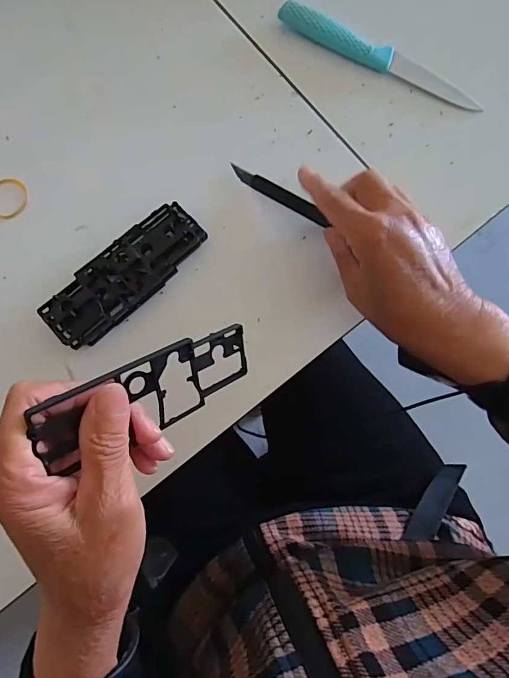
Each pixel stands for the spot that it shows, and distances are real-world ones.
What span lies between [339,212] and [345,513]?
0.885 ft

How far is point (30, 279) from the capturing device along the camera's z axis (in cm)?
32.9

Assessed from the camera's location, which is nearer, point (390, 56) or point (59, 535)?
point (59, 535)

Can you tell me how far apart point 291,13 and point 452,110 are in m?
0.156

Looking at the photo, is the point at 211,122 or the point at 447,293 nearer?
the point at 447,293

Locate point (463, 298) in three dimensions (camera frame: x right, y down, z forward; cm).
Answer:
(12.8, -2.5, 26.6)

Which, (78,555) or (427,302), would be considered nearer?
(78,555)

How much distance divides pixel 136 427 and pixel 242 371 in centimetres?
7.6

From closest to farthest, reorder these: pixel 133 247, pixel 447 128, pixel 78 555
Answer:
pixel 78 555 < pixel 133 247 < pixel 447 128

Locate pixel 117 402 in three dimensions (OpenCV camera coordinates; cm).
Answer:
(-6.2, 2.9, 19.7)

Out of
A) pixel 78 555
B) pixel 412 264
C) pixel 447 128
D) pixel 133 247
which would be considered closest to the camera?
pixel 78 555

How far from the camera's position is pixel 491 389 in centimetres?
27.1

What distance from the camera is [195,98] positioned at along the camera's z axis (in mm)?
361

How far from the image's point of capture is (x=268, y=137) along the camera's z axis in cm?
35.5

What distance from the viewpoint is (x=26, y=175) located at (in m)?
0.343

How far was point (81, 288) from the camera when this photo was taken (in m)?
0.310

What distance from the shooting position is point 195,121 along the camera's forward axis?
35.7cm

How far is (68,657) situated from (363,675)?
0.142 meters

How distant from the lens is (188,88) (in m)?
0.362

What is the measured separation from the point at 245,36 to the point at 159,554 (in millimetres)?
408

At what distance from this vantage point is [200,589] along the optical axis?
37.2cm

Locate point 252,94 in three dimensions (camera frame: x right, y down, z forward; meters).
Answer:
(-0.002, -0.203, 0.364)

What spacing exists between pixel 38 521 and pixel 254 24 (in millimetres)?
407
